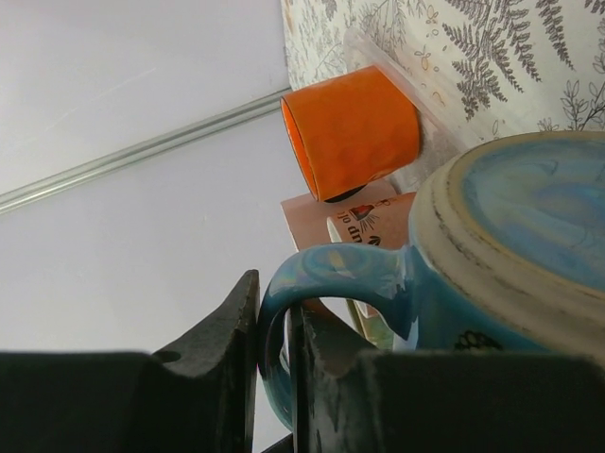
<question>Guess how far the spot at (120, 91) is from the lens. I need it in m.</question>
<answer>around 0.716 metres</answer>
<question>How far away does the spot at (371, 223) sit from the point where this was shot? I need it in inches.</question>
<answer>around 9.6 inches</answer>
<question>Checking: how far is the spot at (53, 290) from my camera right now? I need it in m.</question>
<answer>around 0.868 metres</answer>
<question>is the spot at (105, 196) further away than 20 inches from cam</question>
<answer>yes</answer>
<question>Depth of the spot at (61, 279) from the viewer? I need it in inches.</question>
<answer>around 34.3 inches</answer>
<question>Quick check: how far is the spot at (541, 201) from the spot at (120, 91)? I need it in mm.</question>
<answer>around 759 millimetres</answer>
